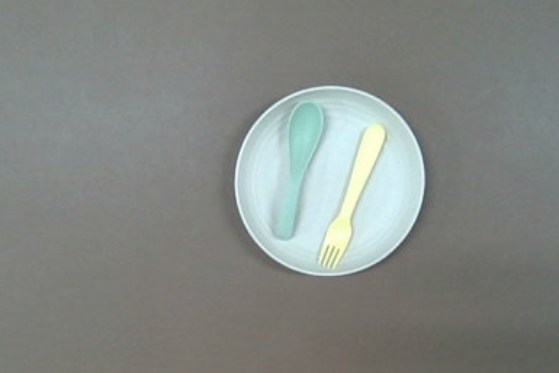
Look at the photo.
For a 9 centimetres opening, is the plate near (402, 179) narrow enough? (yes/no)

no

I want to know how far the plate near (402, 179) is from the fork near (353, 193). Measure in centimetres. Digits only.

5.5

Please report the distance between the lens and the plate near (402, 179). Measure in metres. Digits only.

0.605

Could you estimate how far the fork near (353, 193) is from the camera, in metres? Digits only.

0.609

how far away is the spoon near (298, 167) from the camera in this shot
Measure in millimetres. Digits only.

602

